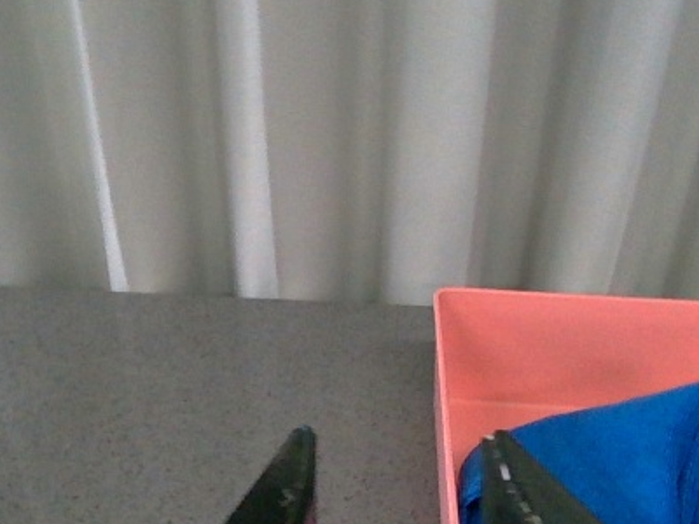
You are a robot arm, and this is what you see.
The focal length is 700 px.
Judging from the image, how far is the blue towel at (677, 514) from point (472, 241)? My estimate is 350 mm.
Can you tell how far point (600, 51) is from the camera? I'd say 603 mm.
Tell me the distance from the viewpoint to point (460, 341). 559 mm, roughly.
